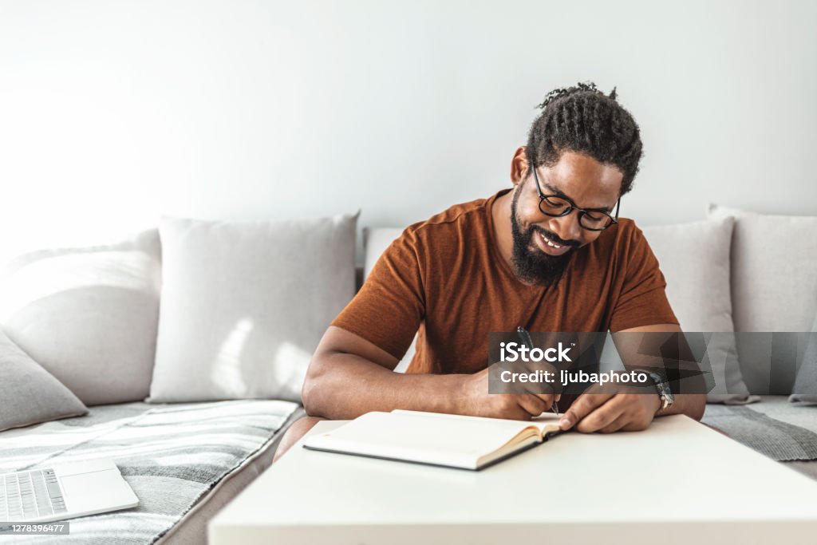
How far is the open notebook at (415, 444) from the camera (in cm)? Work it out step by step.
Opposite edges: (305, 438), (542, 443)
Real size: about 27.5 cm
Size in the image = sqrt((542 - 305)^2 + (443 - 438)^2) = 237 px
Focal length: about 710 px
Depth = focal length * real size / size in the image = 710 * 27.5 / 237 = 82.4 cm
